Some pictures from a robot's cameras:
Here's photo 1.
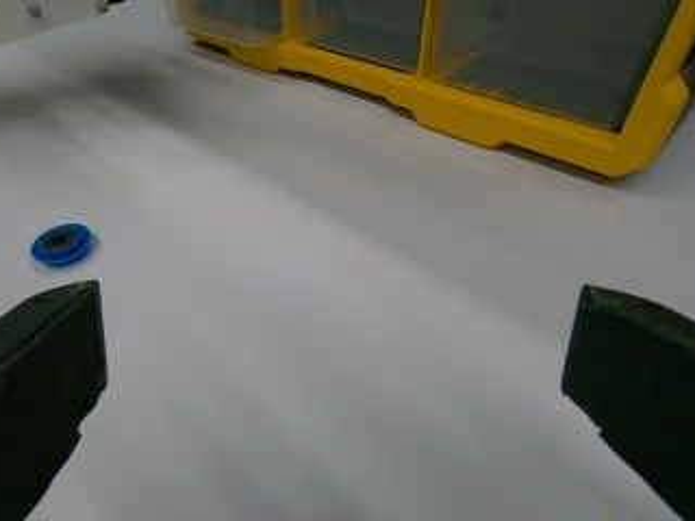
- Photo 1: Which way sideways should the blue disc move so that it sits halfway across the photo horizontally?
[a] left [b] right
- b
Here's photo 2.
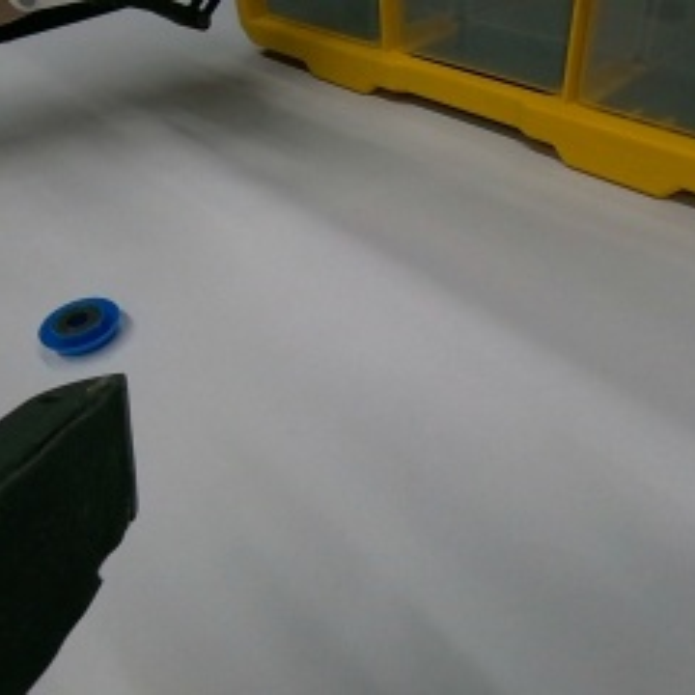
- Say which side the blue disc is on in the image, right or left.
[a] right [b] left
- b
